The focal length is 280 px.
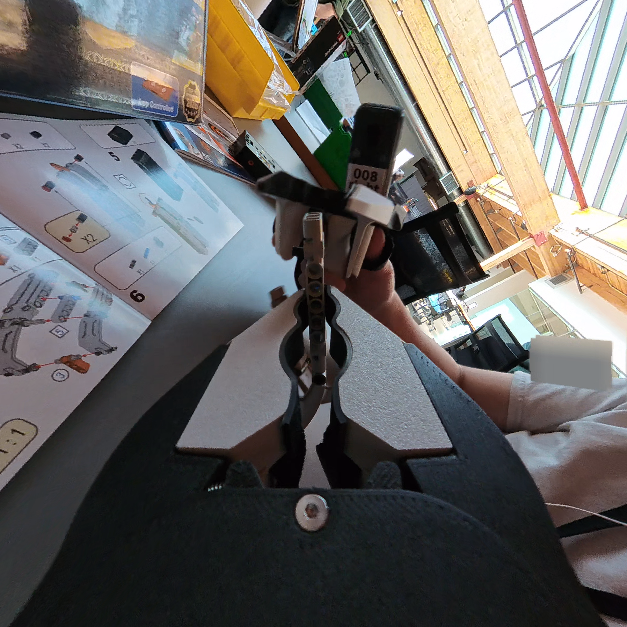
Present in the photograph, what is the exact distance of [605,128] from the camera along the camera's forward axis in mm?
4711

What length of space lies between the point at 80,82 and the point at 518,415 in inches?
20.97

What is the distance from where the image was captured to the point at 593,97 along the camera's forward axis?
4731 mm

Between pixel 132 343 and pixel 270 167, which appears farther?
pixel 270 167

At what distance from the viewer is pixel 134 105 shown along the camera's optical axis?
19.9cm

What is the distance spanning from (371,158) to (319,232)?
201 millimetres

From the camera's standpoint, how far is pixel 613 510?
245 mm

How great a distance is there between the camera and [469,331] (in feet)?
15.231

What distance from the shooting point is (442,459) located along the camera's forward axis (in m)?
0.061

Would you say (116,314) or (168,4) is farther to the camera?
(168,4)

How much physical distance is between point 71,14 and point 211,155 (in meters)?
0.196

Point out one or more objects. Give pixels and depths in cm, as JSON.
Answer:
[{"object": "grey beam", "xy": [314, 307], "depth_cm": 12.2}, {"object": "open instruction booklet", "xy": [104, 242], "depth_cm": 16.4}]

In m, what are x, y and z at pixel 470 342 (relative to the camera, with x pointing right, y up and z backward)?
(1.116, -0.201, -1.962)

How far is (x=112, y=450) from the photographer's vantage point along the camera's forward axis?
0.125m

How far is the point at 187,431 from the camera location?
0.225ft

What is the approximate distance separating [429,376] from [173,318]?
161mm

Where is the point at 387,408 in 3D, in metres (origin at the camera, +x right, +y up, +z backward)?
(0.019, -0.025, -0.073)

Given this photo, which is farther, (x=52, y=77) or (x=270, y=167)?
(x=270, y=167)
